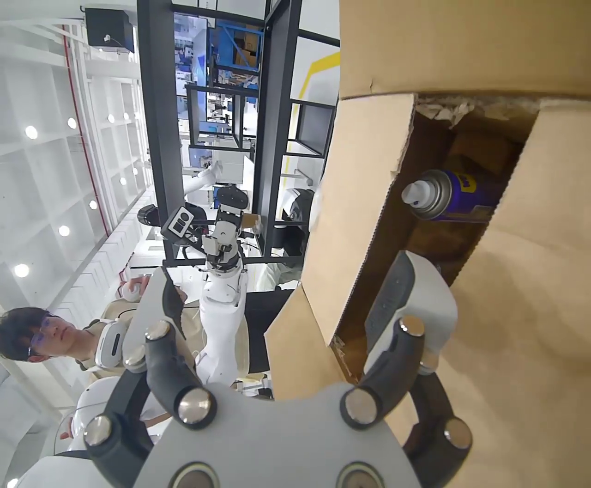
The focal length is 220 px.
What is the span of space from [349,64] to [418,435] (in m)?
0.236

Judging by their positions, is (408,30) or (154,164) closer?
(408,30)

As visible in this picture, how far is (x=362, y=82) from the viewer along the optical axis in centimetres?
16.3

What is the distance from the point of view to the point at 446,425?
6.3 centimetres

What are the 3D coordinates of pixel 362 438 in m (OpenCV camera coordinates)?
(0.019, 0.047, 0.055)

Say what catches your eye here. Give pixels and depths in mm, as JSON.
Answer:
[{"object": "blue spray can", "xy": [437, 199], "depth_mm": 175}, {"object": "box", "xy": [532, 278], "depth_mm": 78}]

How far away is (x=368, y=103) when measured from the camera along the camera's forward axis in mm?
161

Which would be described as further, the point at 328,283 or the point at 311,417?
the point at 328,283

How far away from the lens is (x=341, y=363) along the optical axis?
22.4 cm

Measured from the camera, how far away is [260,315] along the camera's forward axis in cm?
98.2

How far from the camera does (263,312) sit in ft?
3.272

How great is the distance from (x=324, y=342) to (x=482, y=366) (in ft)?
0.562

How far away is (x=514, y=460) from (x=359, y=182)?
17.4 cm

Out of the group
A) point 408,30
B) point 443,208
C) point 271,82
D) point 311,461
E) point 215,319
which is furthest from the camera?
point 271,82

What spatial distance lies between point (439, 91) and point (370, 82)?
0.215 feet

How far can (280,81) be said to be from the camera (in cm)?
58.8

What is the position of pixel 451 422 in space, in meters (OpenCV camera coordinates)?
(0.049, 0.052, 0.064)

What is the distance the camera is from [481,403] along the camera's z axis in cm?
9.4
